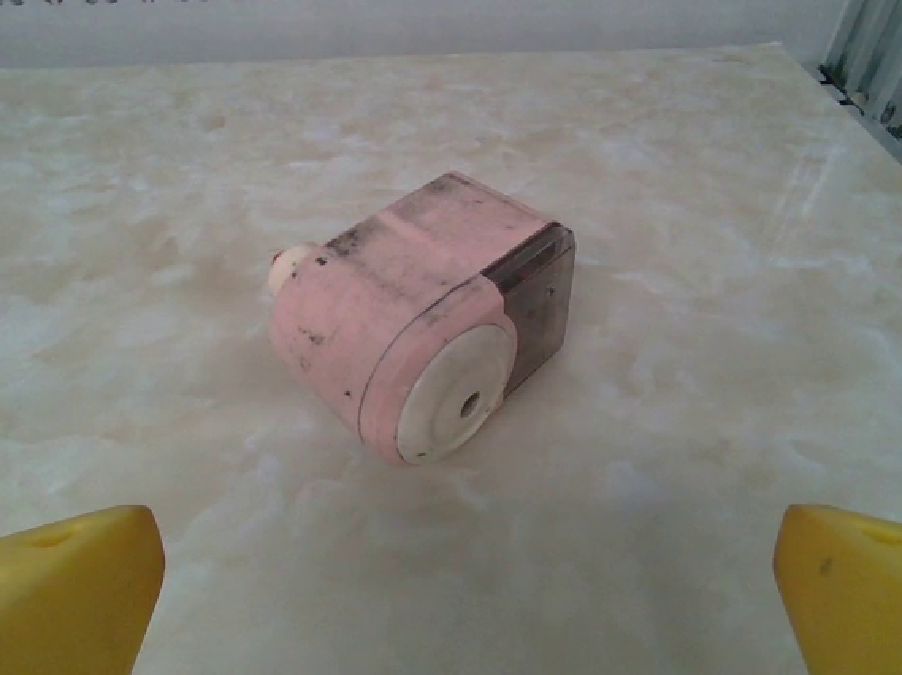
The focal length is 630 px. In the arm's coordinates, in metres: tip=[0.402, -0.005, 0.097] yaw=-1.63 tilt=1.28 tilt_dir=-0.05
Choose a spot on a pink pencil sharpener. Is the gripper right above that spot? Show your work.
Pink pencil sharpener: pixel (420, 314)
Where the gripper would land: below the picture
Offset right in the picture ~ -0.014 m
Offset up in the picture ~ 0.077 m
Picture right, in the arm's axes = (cos(yaw), sin(yaw)) = (cos(-1.63), sin(-1.63)) = (-0.059, -0.998)
Picture up, in the arm's axes = (-sin(yaw), cos(yaw)) = (0.998, -0.059)
Move = offset right * picture right + offset up * picture up = -0.014 * (-0.059, -0.998) + 0.077 * (0.998, -0.059) = (0.078, 0.009) m
Target = tip + move = (0.402, -0.005) + (0.078, 0.009) = (0.480, 0.004) m
Length of the move = sqrt(0.078**2 + 0.009**2) = 0.079 m
Lined up (within 0.02 m)? 0.079 >= 0.02, so no
